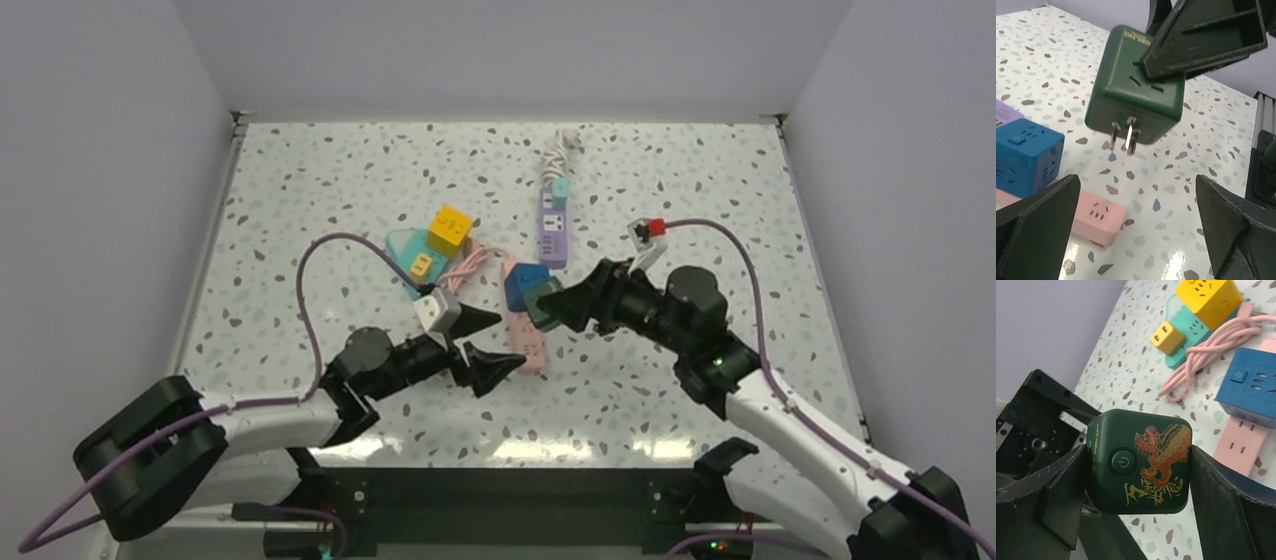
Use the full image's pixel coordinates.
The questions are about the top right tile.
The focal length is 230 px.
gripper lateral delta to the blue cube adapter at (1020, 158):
left: 11.4cm
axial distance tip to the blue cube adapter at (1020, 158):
5.2cm
